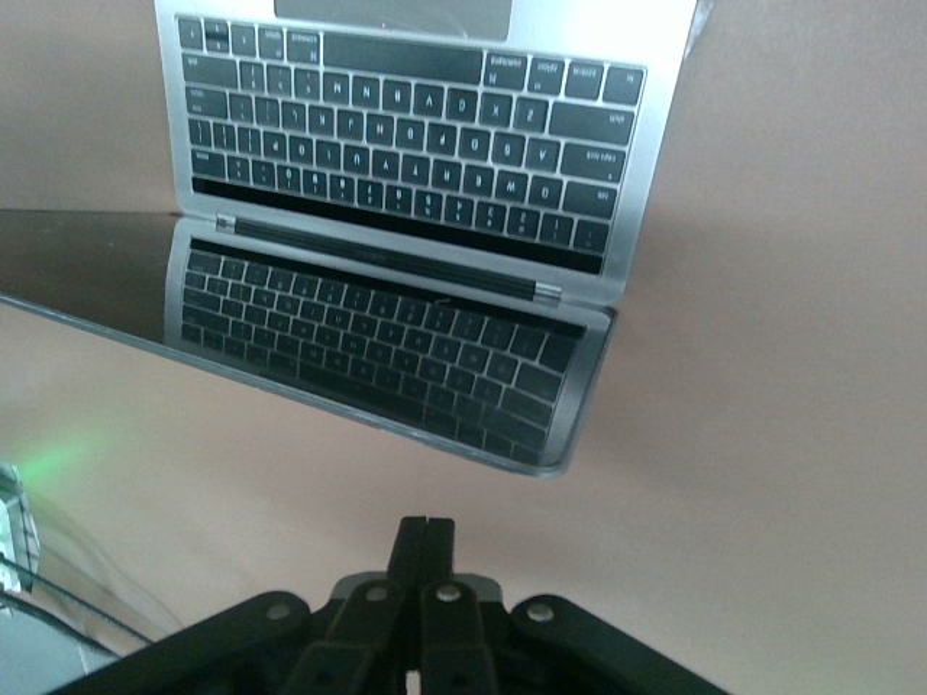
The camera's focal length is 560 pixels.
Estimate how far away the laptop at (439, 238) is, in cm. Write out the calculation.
True size ≈ 27.8 cm
Endpoints: (175, 238), (636, 238)
Apparent size = 636 - 175 = 461 px
Depth = focal length * true size / apparent size = 560 * 27.8 / 461 = 33.8 cm
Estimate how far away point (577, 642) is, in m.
0.10
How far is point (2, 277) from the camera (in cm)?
25.3
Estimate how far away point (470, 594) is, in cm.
11.8
